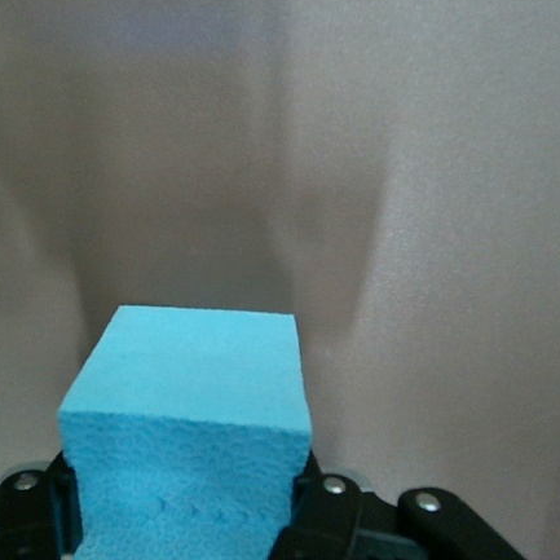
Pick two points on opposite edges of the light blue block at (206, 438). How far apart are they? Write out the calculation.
Actual span ≈ 5.6 cm
Edge pixels: (62, 438), (309, 438)
Apparent span = 309 - 62 = 247 px
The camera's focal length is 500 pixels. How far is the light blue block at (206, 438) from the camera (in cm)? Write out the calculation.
Depth = focal length · actual span / apparent span = 500 · 5.6 / 247 = 11.3 cm
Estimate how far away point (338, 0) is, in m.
0.13
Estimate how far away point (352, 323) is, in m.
0.16
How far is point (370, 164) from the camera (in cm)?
14.2
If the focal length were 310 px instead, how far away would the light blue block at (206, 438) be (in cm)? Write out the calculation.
Depth = focal length · actual span / apparent span = 310 · 5.6 / 247 = 7.0 cm
